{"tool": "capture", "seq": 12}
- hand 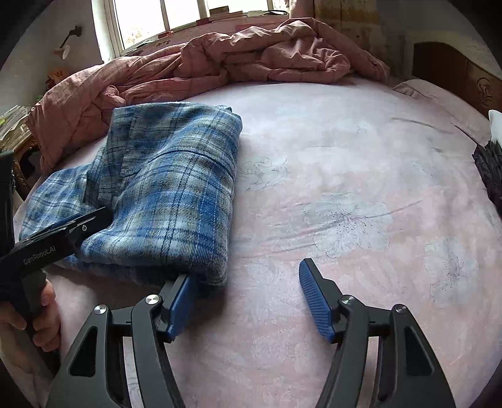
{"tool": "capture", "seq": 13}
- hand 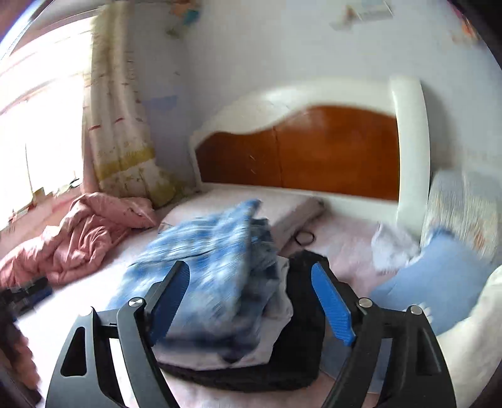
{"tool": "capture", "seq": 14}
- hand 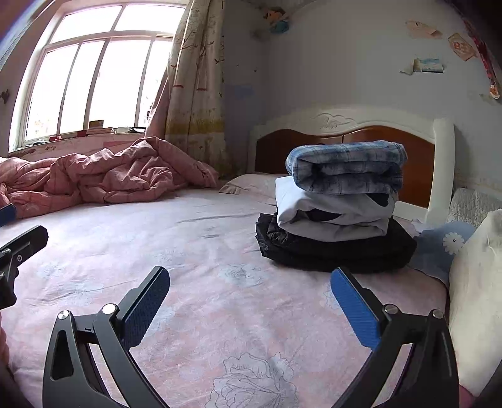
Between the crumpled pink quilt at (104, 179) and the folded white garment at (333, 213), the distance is 82.5 cm.
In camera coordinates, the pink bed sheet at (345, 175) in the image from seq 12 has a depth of 18.6 cm.
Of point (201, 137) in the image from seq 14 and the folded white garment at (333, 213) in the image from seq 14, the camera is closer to the folded white garment at (333, 213) in the image from seq 14.
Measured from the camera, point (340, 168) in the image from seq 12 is 19.7 cm away.
